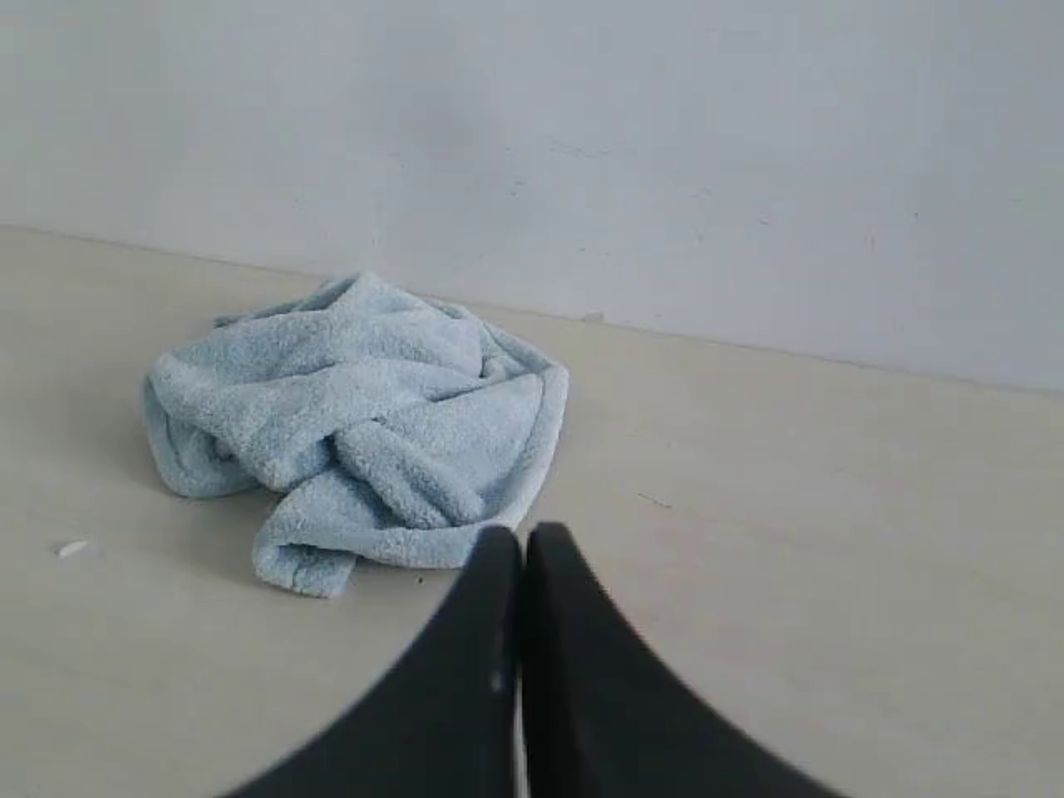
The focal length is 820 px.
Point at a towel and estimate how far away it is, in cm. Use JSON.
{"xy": [401, 419], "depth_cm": 47.3}
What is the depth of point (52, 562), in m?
0.425
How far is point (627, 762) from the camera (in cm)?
6.3
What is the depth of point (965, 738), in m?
0.338
